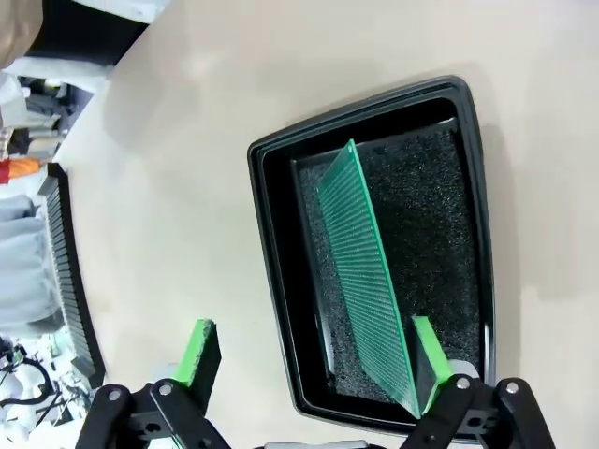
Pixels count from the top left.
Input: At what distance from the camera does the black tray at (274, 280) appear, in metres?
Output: The black tray at (274, 280) sits 0.211 metres from the camera.
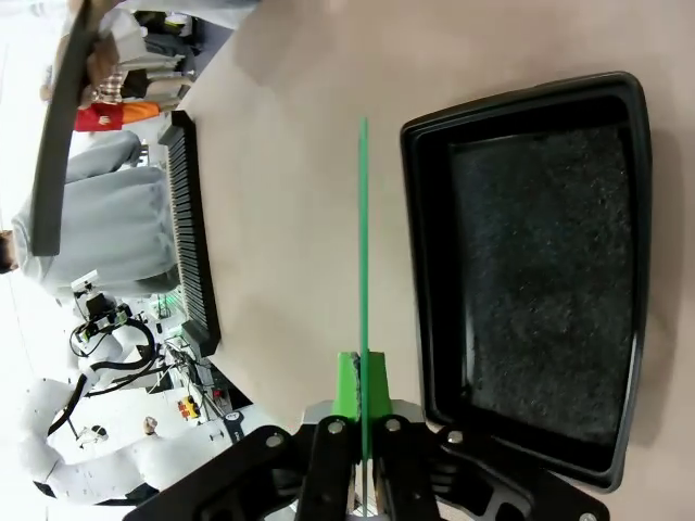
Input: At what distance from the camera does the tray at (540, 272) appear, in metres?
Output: The tray at (540, 272) sits 0.182 metres from the camera.
